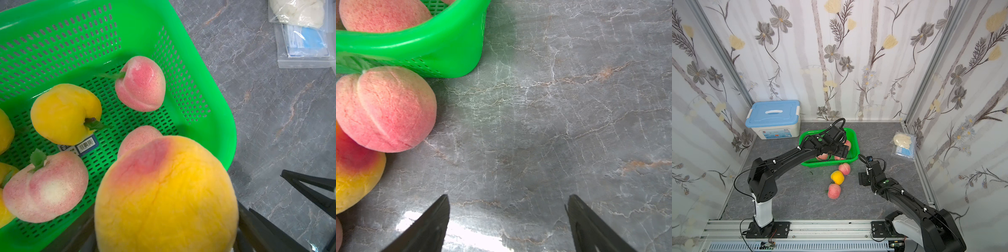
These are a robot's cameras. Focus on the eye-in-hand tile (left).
Check: the basket at pixel (223, 135) nearer than 7 cm to camera?
Nope.
Check: the spot at (49, 216) nearer than 9 cm to camera?
Nope.
Check: the spot at (146, 21) nearer than 10 cm to camera?
Nope.
Check: the spot at (92, 138) nearer than 10 cm to camera?
Nope.
Check: the spot at (217, 150) nearer than 8 cm to camera?
Nope.
Check: the spot at (314, 149) nearer than 14 cm to camera?
Nope.
